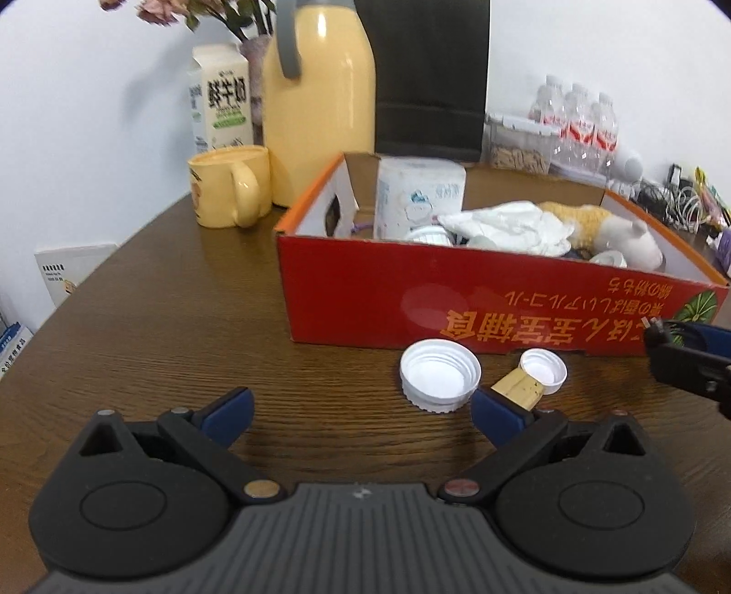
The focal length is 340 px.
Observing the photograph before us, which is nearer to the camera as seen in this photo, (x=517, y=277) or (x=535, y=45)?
(x=517, y=277)

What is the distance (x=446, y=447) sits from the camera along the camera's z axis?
0.478 ft

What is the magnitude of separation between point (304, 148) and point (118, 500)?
37.3 cm

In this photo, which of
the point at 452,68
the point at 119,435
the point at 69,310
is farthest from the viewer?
the point at 452,68

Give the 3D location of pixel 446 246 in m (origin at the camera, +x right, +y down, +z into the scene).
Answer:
(0.038, -0.027, 0.153)

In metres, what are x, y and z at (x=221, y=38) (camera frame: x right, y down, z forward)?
(-0.265, -0.502, 0.452)

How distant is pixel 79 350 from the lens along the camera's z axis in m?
0.19

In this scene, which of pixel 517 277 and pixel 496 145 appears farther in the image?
pixel 496 145

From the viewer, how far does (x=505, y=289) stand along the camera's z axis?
0.16m

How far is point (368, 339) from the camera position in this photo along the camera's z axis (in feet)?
0.64

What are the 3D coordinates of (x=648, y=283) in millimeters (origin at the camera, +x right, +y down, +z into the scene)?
(170, -13, 150)

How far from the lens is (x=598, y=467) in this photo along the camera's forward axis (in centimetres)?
5.5

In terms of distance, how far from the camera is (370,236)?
1.076 feet

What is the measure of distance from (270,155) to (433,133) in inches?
9.88

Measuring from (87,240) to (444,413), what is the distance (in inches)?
38.67

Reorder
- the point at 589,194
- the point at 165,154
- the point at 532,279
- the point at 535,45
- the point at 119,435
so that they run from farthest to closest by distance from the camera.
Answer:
the point at 165,154 > the point at 535,45 > the point at 589,194 > the point at 532,279 > the point at 119,435

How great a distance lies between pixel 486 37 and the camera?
14.08 inches

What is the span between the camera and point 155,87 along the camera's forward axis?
0.49 meters

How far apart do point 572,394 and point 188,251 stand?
1.135 ft

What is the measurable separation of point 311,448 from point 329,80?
35.0 cm

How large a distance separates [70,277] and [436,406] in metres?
1.11

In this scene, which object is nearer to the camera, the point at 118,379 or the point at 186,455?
the point at 186,455

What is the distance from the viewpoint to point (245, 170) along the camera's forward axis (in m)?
0.30
